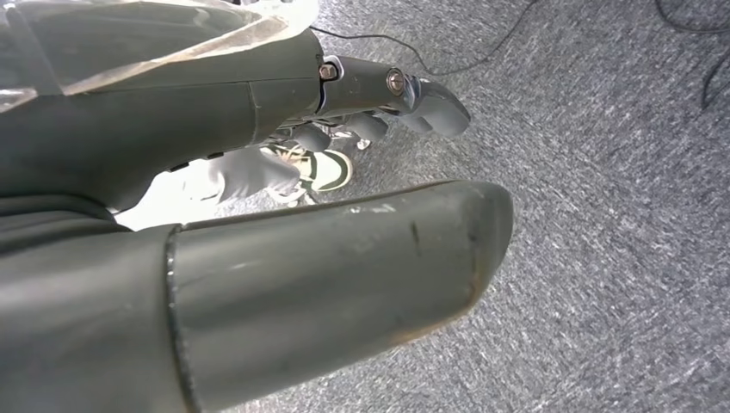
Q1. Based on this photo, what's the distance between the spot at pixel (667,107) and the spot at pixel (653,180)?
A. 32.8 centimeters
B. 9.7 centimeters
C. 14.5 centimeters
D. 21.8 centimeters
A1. B.

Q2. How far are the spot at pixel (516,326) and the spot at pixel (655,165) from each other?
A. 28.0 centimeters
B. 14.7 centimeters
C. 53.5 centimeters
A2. A.

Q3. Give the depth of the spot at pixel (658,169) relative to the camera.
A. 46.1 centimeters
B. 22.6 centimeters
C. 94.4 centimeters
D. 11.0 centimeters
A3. A.

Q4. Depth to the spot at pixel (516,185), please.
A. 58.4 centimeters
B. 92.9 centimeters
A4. A.

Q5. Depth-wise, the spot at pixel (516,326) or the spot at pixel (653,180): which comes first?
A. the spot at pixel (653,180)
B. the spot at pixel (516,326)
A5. A.

